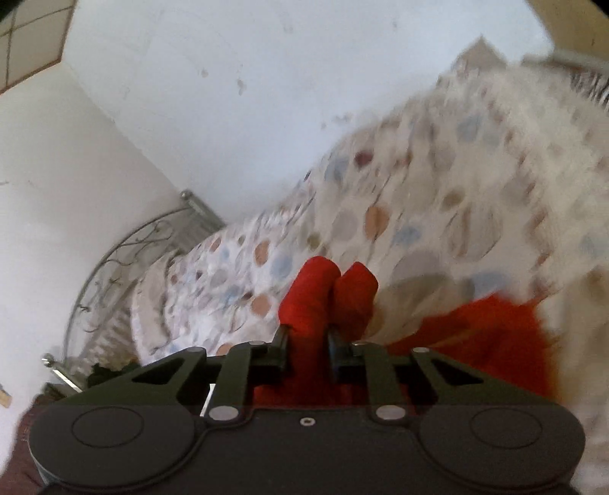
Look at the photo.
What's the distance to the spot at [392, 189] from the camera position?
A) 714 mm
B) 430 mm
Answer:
B) 430 mm
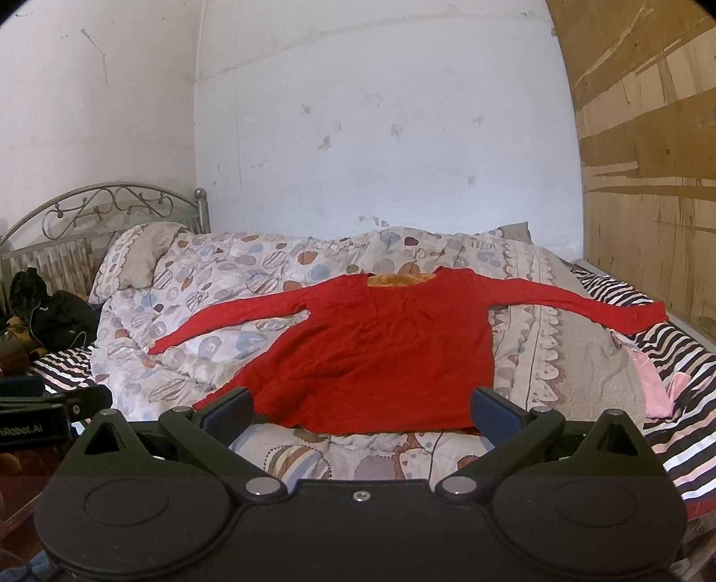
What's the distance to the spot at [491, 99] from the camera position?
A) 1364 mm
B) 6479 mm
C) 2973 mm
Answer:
A) 1364 mm
